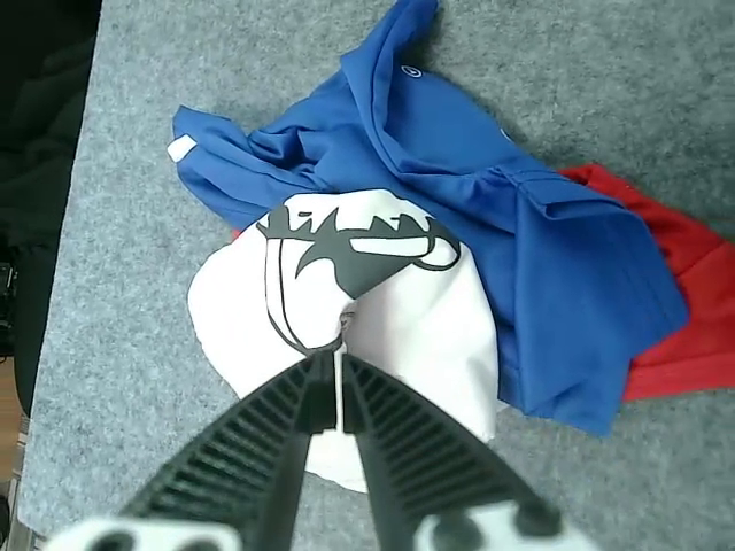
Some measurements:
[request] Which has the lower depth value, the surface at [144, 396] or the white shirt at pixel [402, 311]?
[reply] the white shirt at pixel [402, 311]
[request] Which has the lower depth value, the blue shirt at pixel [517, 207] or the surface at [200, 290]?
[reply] the blue shirt at pixel [517, 207]
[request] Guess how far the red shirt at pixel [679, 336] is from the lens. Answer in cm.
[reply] 25.4 cm
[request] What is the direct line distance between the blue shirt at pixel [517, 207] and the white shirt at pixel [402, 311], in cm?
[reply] 7.2 cm
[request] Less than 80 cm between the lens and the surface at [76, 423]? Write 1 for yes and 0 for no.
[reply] 1
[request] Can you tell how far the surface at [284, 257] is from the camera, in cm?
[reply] 23.4 cm
